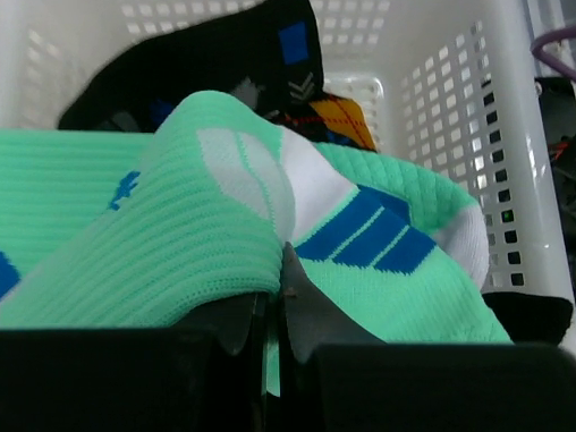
Is the surface at x=163, y=267 less than 200 mm from the camera? (Y/N)
Y.

Is the surface at x=83, y=67 less than 110 mm from the camera? (Y/N)
N.

Is the surface at x=510, y=43 less than 600 mm from the camera? (Y/N)
Y.

Is the surface at x=439, y=87 less than 490 mm from the camera? (Y/N)
Y.

